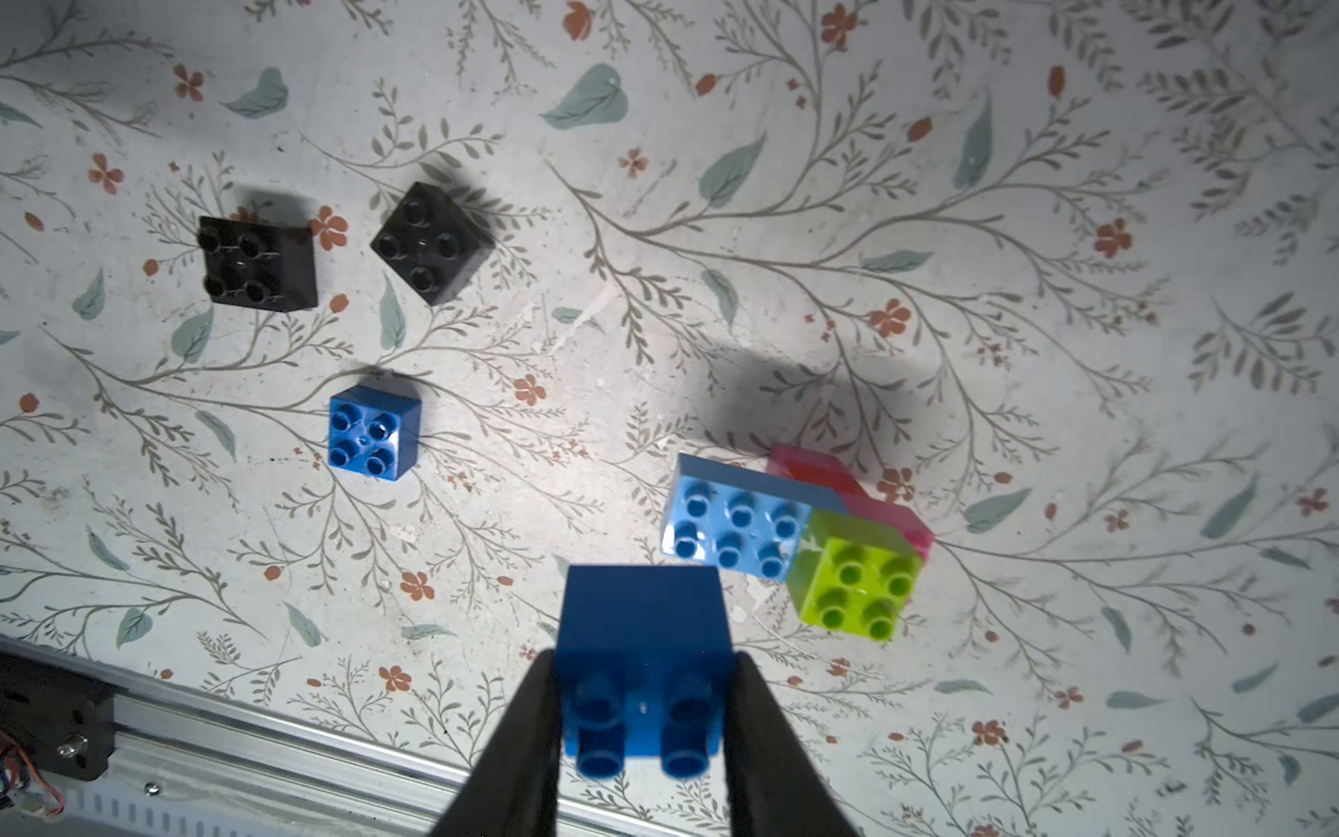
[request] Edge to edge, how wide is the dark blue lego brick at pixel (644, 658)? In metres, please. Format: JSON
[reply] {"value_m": 0.031}
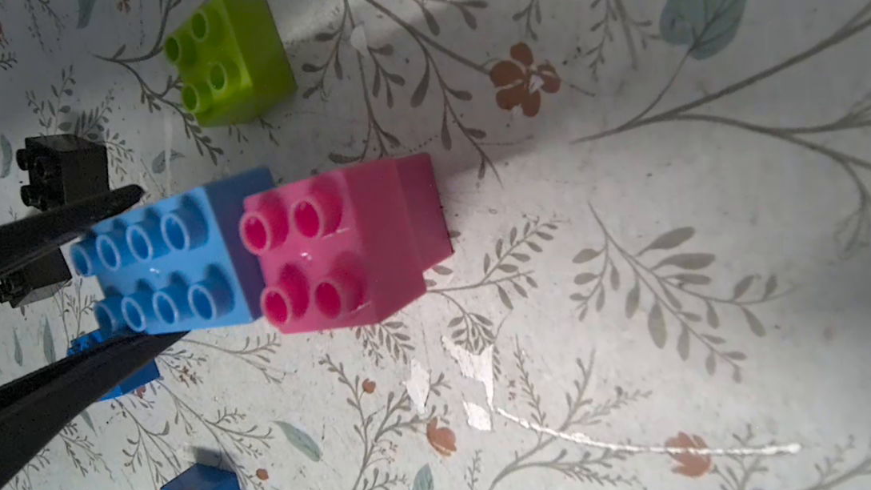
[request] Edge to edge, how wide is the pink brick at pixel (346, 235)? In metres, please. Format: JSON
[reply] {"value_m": 0.032}
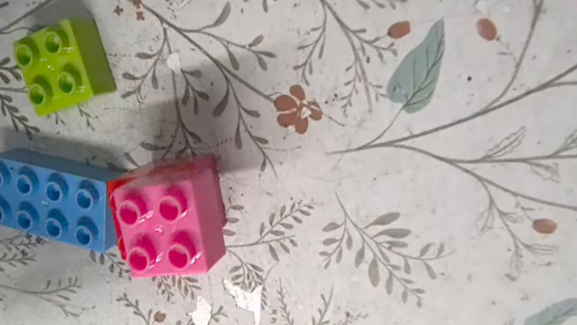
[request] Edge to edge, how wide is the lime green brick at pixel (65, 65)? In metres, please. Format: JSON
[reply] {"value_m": 0.037}
